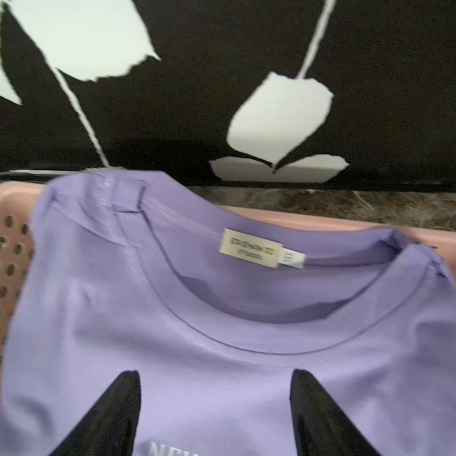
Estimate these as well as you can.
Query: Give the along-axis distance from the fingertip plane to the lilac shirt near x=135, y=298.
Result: 65 millimetres.
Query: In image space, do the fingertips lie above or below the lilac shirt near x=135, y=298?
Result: Below.
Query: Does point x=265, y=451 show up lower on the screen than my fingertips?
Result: Yes.
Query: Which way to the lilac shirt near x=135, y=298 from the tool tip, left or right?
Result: Left.
